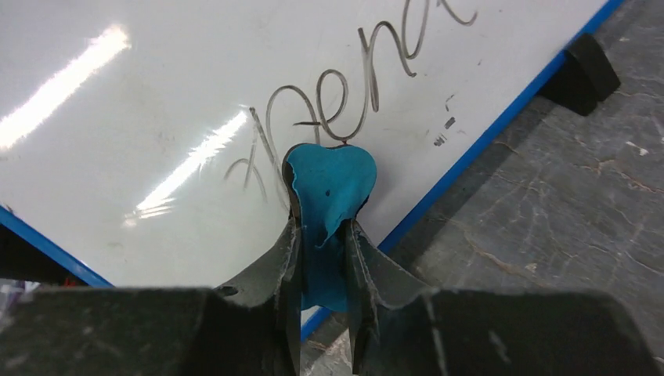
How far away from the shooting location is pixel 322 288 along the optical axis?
125mm

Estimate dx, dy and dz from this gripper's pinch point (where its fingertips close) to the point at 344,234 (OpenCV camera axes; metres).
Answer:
(0.007, 0.000, -0.025)

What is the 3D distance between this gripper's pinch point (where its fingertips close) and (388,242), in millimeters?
38

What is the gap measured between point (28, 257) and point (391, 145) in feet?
0.900

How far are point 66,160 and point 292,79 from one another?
0.104m

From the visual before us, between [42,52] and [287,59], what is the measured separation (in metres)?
0.100

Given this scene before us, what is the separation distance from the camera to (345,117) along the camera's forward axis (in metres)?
0.157

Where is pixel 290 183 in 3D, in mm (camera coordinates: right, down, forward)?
(-16, -2, 135)

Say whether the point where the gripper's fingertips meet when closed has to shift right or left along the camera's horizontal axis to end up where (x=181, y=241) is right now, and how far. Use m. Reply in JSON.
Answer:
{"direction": "left", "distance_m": 0.067}

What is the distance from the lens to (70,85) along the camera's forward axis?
141mm

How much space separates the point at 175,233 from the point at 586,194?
194 millimetres

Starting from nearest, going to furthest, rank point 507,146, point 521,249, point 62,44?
point 62,44
point 521,249
point 507,146

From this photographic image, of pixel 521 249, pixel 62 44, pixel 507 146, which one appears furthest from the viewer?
pixel 507 146

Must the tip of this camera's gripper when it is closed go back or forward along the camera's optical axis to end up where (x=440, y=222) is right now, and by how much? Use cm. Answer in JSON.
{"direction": "forward", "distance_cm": 3.5}

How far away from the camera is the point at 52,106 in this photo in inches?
5.54

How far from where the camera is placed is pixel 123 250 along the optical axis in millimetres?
152

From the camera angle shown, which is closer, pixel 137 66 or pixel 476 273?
pixel 137 66

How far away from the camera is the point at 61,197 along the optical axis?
5.74 inches

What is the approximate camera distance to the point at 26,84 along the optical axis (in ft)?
0.454

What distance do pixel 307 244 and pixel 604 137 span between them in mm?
159

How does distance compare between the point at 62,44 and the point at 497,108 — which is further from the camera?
the point at 497,108

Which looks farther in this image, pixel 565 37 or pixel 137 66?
pixel 565 37

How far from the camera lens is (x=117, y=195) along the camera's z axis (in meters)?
0.148

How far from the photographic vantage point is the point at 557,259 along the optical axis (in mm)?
156

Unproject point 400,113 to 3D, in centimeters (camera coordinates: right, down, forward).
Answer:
(3.3, -3.5, 16.0)

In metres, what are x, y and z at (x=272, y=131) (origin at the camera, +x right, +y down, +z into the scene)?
(-0.026, -0.026, 0.154)

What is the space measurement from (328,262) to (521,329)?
9.8 cm
